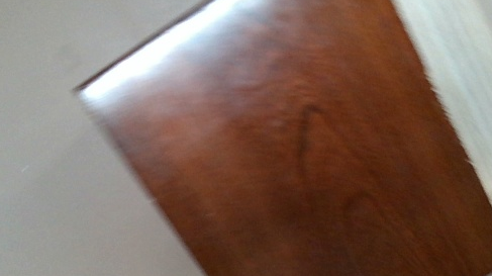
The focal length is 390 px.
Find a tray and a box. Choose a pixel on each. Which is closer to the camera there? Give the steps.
Tray: pixel (477, 72), depth ≈ 40.4 cm
Box: pixel (315, 183), depth ≈ 34.2 cm
Comparison: 34.2 < 40.4
Closer: box
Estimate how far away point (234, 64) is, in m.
0.316
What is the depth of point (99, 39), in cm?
50.9
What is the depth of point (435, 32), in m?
0.396
